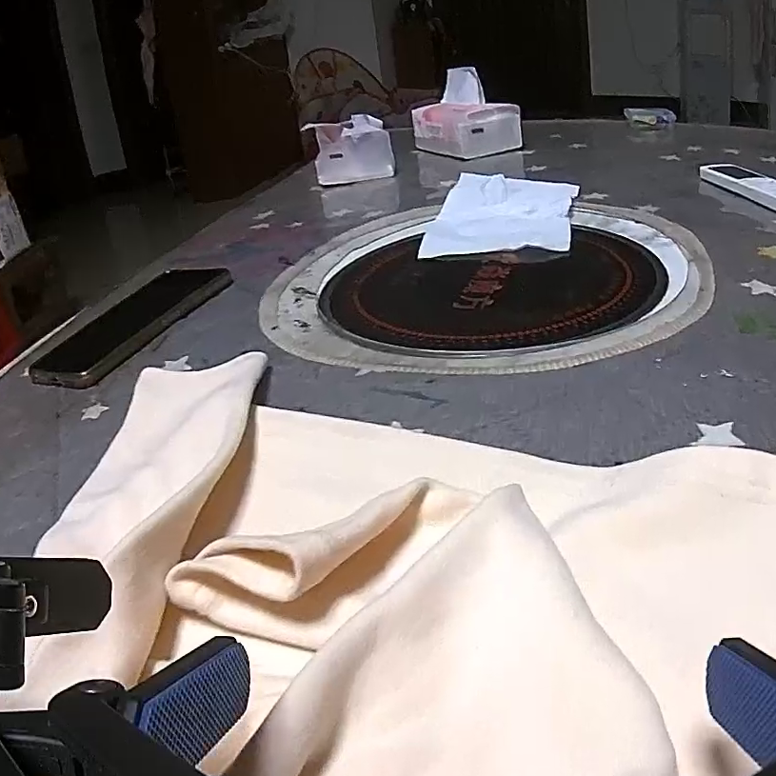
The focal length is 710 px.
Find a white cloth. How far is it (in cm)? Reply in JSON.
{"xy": [489, 210], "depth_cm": 57.4}
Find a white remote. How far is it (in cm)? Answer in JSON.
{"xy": [760, 189], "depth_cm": 56.7}
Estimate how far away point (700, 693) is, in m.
0.192
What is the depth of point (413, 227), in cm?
58.3
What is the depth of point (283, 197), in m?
0.731
